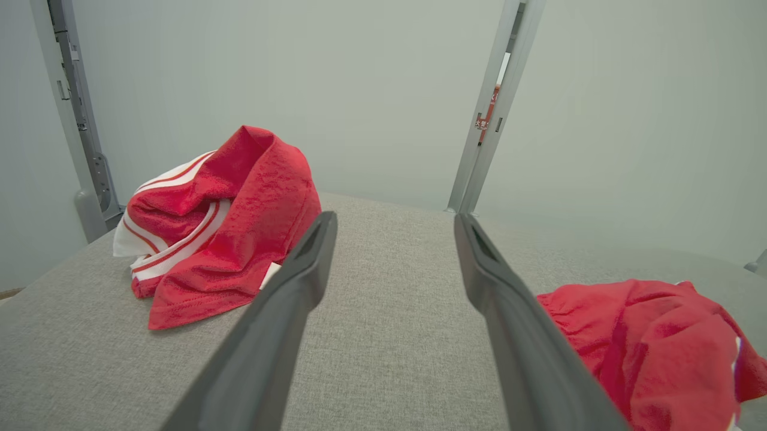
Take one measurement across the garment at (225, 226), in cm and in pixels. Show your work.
Actual size ~ 16.8 cm
Opposite edges: (132, 280), (310, 177)
Size in the image = sqrt((310 - 132)**2 + (280 - 177)**2) = 206 px
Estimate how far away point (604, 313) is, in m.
0.240
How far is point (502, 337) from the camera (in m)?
0.068
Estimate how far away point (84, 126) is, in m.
0.738
